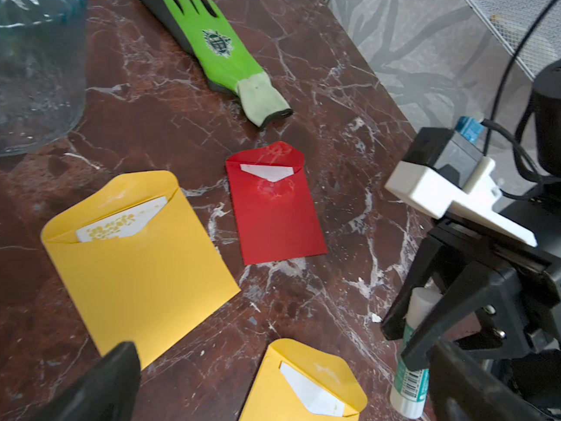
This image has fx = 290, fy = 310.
### Determine the lateral and vertical displacement of the end effector required to align it with the glue stick at (411, 381) in the gripper's own frame.
[1] 9.1 cm left, 11.8 cm down [2] 9.1 cm right, 11.8 cm down [3] 9.1 cm right, 11.8 cm up [4] 9.1 cm left, 11.8 cm up
2

### How far does the TCP still need to travel forward to reach the level of the glue stick at (411, 381)?
[1] 6.4 cm [2] 1.4 cm [3] 3.0 cm [4] 0.7 cm
1

